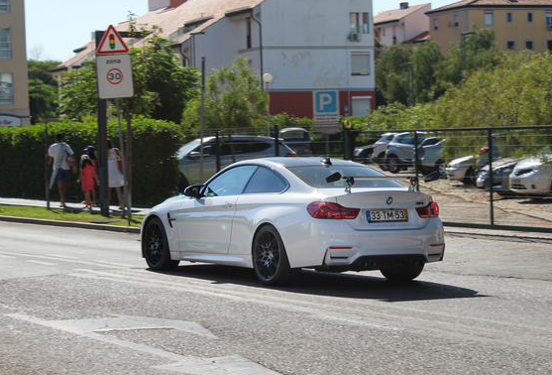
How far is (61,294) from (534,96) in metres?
14.2

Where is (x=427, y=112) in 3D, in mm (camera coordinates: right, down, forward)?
(7288, -3596, 42302)

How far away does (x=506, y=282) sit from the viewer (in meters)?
10.5

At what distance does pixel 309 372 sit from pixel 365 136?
527 inches

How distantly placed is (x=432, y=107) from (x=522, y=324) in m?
30.8

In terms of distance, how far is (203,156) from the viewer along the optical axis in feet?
79.8

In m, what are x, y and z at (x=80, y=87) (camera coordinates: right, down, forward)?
(-8.84, -4.51, 39.59)

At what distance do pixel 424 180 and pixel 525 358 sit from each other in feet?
36.4

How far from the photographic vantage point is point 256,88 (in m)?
43.4

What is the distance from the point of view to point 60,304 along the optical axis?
8795 millimetres

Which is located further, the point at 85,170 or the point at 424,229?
the point at 85,170

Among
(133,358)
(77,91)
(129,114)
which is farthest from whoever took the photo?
(77,91)

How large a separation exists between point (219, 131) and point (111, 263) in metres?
11.3

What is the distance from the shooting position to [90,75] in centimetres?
3923

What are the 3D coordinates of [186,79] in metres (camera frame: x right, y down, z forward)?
(-4.26, -5.13, 41.83)

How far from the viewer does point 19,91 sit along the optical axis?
6945 centimetres

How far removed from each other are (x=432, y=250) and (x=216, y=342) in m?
3.62

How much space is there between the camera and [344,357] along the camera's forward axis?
619 centimetres

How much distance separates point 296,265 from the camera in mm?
9381

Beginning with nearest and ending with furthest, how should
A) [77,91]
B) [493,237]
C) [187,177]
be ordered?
1. [493,237]
2. [187,177]
3. [77,91]

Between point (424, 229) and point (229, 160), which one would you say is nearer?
point (424, 229)

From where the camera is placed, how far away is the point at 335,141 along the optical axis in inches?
768

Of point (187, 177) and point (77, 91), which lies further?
point (77, 91)
